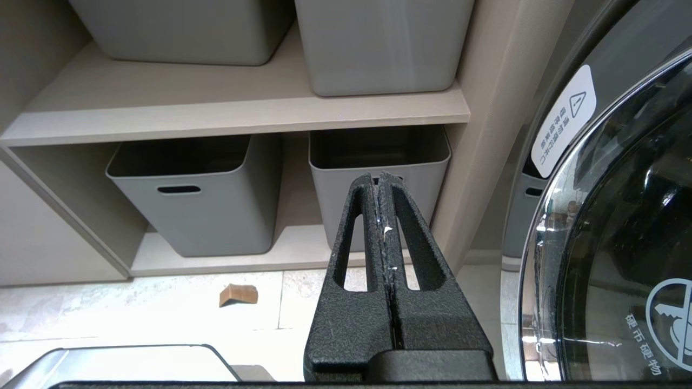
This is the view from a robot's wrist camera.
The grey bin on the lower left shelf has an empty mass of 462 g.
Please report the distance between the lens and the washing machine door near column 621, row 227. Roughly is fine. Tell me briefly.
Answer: That's 26 centimeters.
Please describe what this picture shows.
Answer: A dark gripper points toward a wooden shelving unit holding grey bins, with a small brown object on the floor and a round, glossy appliance door on the right.
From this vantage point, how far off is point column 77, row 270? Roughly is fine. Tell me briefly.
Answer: 79 centimeters or so.
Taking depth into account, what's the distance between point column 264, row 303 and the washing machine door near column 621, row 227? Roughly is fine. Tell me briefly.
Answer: roughly 72 centimeters
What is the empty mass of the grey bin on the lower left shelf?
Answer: The empty mass of that bin is 462 g.
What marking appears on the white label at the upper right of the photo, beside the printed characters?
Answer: A triangular warning symbol
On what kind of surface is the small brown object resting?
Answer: It is resting on a light-coloured tiled floor.
